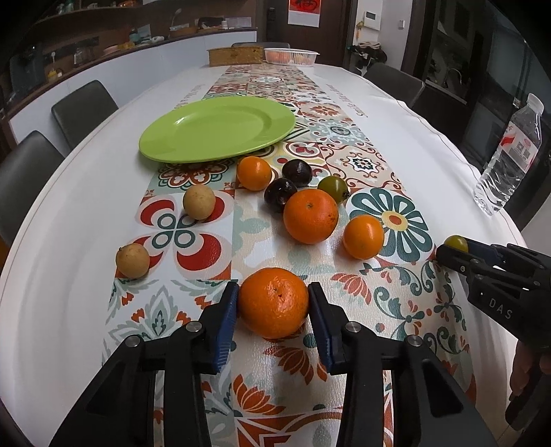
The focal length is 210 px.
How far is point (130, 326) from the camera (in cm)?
11.5
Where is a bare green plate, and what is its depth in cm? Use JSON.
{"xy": [216, 127], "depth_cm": 27.2}
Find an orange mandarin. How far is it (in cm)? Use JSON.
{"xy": [273, 307], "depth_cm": 9.9}
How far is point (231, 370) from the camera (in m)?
0.106
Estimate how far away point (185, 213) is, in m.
0.178
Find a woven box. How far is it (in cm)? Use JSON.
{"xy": [235, 56], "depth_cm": 71.4}
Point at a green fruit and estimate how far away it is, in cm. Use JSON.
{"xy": [333, 187], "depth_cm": 17.2}
